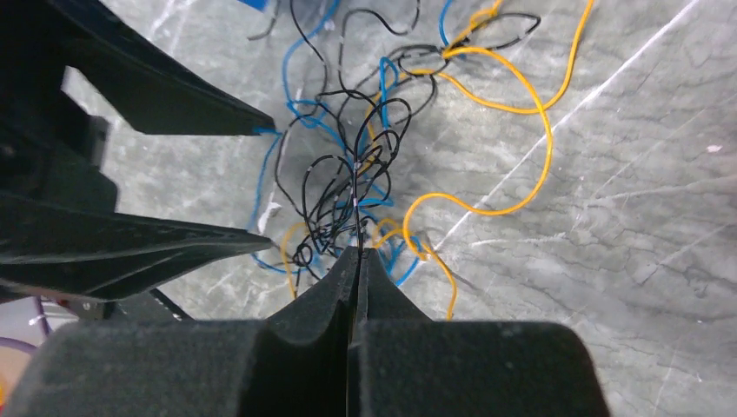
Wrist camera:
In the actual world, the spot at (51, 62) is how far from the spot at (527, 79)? 20.6 centimeters
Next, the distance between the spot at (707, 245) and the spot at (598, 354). 6.8 centimeters
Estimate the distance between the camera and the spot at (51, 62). 15.0 centimeters
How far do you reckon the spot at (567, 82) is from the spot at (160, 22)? 30.7 centimeters
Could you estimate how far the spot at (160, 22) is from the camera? 30.2 centimeters
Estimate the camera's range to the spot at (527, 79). 18.1 centimeters
